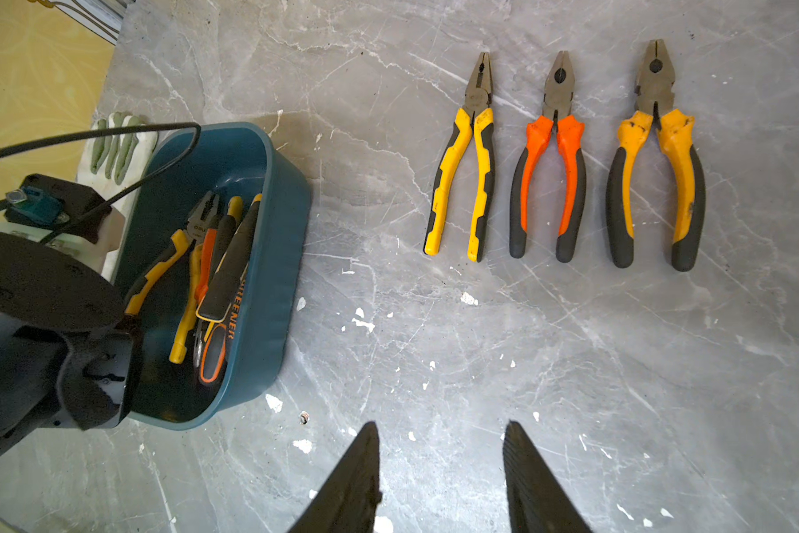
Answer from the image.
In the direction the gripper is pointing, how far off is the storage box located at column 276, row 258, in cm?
18cm.

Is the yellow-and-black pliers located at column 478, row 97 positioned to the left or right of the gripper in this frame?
Right.

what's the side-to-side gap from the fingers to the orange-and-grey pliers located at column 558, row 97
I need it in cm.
10cm to the right.

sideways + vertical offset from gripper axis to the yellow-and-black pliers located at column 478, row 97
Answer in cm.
4cm to the right / 10cm up.

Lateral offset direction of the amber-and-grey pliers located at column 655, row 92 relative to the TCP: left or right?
Right.

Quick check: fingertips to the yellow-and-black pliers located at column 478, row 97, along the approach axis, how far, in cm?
24cm.

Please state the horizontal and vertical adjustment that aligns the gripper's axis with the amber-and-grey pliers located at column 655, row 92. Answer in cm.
16cm to the right / 10cm up.

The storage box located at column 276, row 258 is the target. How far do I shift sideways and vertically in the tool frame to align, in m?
0.14m to the left / 0.02m down.

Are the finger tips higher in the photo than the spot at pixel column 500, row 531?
Yes.

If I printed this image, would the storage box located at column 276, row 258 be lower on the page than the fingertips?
No.

